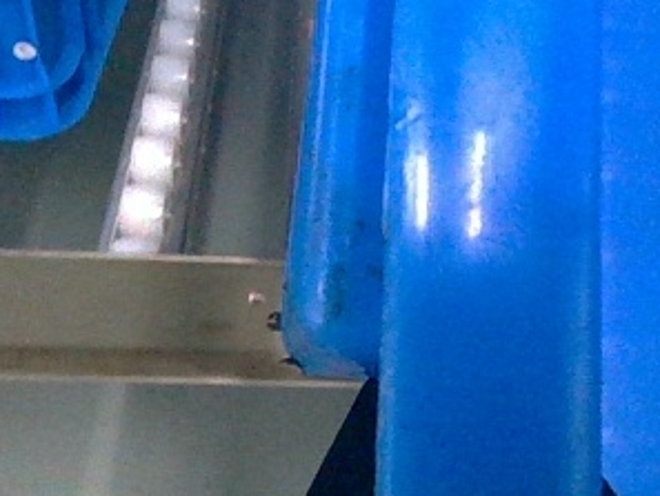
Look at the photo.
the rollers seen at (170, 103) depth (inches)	19.5
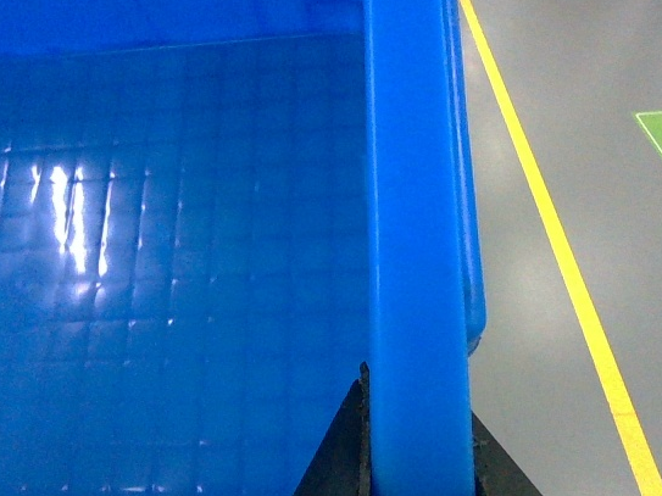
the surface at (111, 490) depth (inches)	9.0
